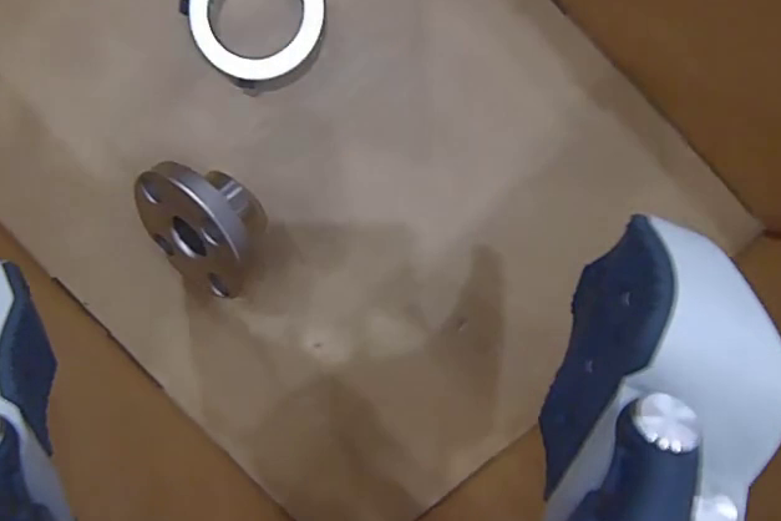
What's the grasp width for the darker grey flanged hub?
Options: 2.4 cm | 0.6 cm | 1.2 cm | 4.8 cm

4.8 cm

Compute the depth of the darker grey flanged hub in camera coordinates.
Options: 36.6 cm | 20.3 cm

20.3 cm

